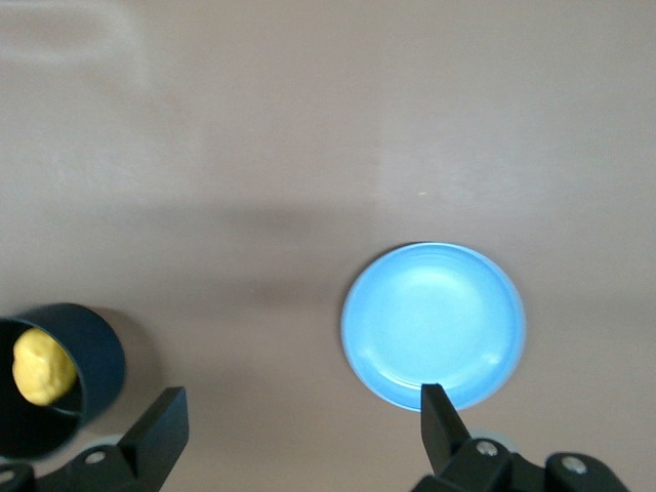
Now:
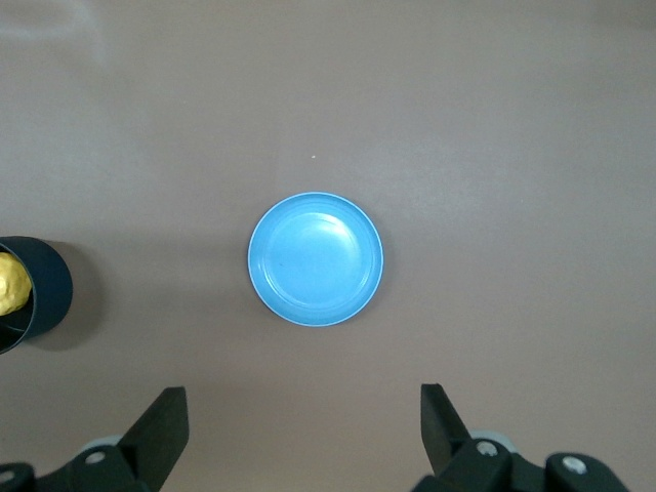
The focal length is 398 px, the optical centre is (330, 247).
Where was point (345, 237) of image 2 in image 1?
[468, 295]
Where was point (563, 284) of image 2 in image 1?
out of view
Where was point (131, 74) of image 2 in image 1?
[183, 97]
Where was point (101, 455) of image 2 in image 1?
on the gripper
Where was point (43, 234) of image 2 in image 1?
[87, 299]
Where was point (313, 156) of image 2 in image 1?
[421, 192]
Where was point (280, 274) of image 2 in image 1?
[382, 344]
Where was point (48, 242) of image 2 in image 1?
[94, 309]
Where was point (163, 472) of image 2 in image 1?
on the gripper
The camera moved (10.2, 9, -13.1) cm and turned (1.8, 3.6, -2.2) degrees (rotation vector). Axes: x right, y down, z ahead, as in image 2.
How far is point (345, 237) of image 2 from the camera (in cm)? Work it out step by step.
Same point in image 1: (468, 295)
Lens distortion: small
Corrected for the turn = (468, 295) rotated by (-1.8, -3.6, 2.2) degrees = (439, 311)
Shift in x = 439 - 345 = 94 px
Pixels from centre = 439 - 330 = 109 px
Depth = (focal length · move right - pixels from centre · move ahead) / shift = (398 · 10.2 - 109 · (-13.1)) / 94 = (4059.6 - (-1427.9)) / 94 = 5487.5 / 94 = 58.4 cm
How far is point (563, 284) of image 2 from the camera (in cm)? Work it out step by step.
Same point in image 1: out of view, so can't triangulate
Depth ≈ 58.9 cm
